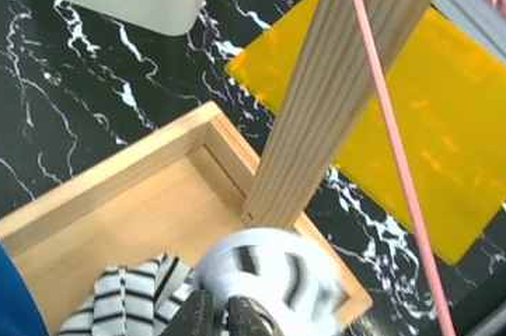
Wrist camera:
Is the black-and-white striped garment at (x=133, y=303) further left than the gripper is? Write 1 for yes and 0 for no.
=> 1
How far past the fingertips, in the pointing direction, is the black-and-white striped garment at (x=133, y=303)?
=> I'd say 16.1 cm.
